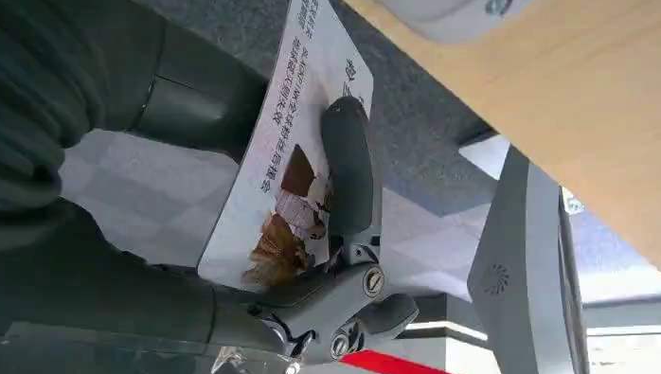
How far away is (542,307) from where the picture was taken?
105.7 cm

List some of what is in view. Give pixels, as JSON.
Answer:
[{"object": "white card", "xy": [291, 167]}]

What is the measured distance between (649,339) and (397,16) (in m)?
3.513

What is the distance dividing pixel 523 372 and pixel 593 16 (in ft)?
3.375

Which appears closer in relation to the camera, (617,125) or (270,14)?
(617,125)

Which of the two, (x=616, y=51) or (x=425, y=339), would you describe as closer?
(x=616, y=51)

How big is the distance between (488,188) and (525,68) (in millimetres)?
1563

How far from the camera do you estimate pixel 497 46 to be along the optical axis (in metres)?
0.183

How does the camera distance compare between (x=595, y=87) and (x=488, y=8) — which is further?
(x=595, y=87)

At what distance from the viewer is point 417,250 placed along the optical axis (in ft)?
7.654

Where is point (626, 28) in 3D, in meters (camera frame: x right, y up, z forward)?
(0.123, 0.066, 0.166)

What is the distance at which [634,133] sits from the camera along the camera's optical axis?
0.722 ft

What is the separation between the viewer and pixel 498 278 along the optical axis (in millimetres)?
1127

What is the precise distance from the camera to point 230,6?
115.0cm

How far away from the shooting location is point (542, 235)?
3.816 ft

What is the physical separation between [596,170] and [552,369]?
94.3 cm

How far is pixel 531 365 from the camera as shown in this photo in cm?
96.1

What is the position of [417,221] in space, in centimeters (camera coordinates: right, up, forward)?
(42.3, -16.7, 198.4)
